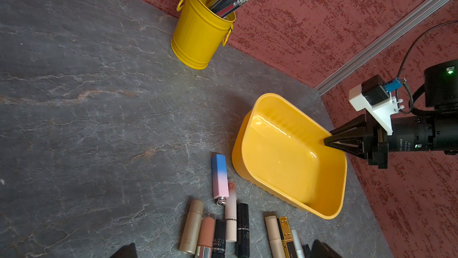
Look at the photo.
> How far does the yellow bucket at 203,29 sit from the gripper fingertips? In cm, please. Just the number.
36.0
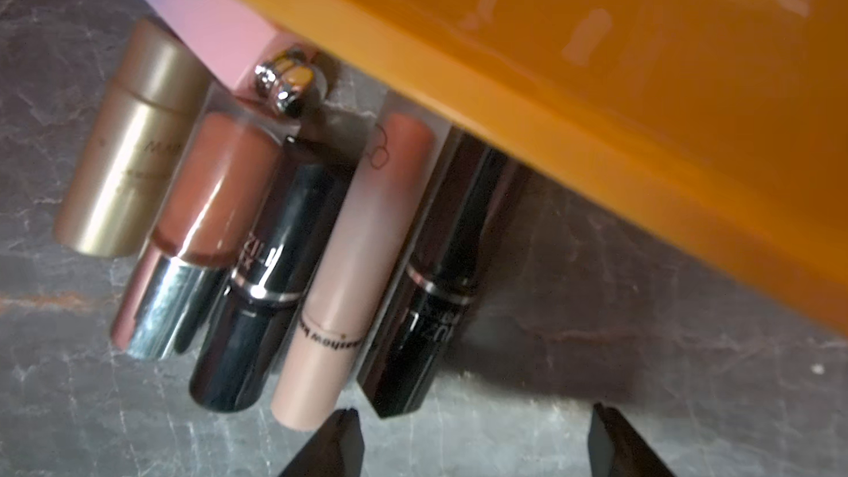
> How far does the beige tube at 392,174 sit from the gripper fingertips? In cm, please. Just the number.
6.3
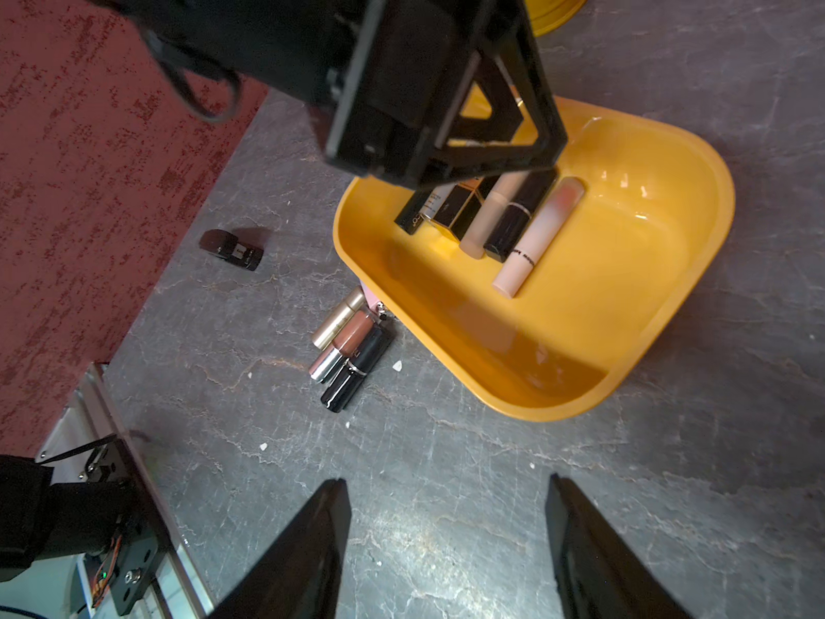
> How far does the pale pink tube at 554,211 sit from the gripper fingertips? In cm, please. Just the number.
20.5
